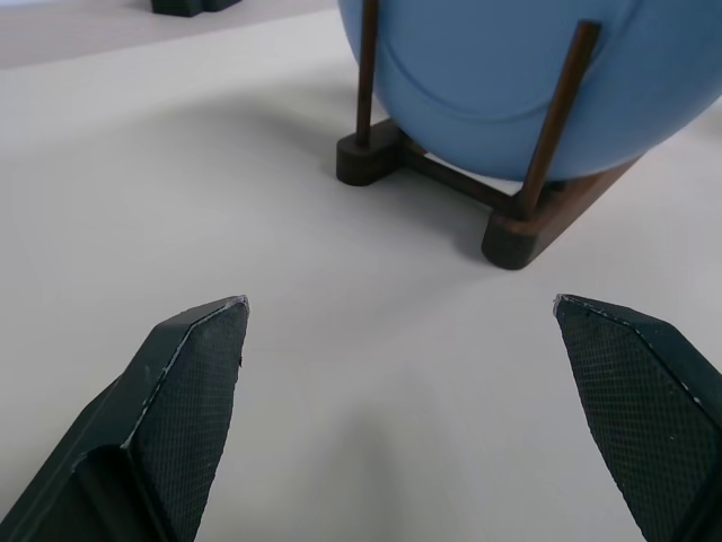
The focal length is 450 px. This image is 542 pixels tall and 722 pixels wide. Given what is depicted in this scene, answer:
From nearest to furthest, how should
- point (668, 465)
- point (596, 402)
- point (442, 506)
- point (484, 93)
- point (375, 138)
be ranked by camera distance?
point (668, 465), point (596, 402), point (442, 506), point (484, 93), point (375, 138)

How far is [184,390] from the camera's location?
0.069 m

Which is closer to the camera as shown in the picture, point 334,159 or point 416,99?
point 416,99

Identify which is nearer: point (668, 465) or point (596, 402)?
point (668, 465)

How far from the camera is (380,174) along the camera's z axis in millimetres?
240

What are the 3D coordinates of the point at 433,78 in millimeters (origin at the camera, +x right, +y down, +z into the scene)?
(32, -84, 193)

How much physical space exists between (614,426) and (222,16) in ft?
1.811

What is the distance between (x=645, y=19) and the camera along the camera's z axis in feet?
0.442

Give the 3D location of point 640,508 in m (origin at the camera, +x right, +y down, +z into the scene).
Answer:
(0.046, 0.039, 0.072)

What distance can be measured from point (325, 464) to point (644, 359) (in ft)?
0.270

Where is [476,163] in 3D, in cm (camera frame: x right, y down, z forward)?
(5.4, -5.0, 20.6)

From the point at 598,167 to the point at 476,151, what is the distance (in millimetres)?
50

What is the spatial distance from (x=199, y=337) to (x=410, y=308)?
0.104 metres

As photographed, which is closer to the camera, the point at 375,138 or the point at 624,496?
the point at 624,496

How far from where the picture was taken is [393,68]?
205 millimetres

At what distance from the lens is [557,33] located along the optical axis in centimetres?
15.0

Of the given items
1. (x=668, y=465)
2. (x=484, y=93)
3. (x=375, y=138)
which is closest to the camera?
(x=668, y=465)

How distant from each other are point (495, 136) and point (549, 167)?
0.085 ft

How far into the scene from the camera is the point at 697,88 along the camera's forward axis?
0.146 metres

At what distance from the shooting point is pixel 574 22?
5.73 inches

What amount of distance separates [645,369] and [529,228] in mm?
120

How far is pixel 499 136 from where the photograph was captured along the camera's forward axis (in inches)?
7.39

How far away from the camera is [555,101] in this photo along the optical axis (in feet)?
0.508
